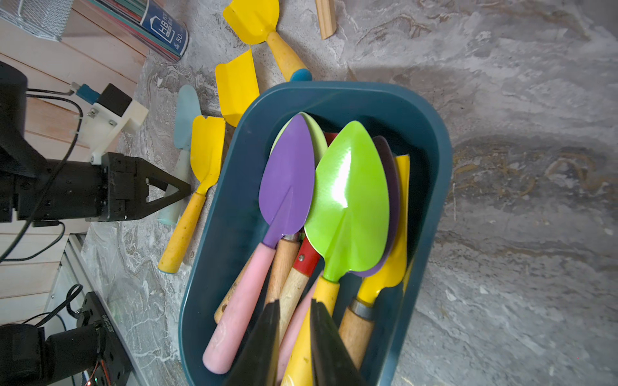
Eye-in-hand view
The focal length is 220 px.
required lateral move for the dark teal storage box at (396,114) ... Right.
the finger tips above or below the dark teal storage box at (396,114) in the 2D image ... Below.
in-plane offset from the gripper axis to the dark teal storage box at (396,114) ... Right 0.066 metres and up 0.065 metres.
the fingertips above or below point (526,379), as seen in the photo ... Above.
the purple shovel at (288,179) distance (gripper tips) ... 0.121 metres.
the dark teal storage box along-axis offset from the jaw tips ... 0.091 metres.
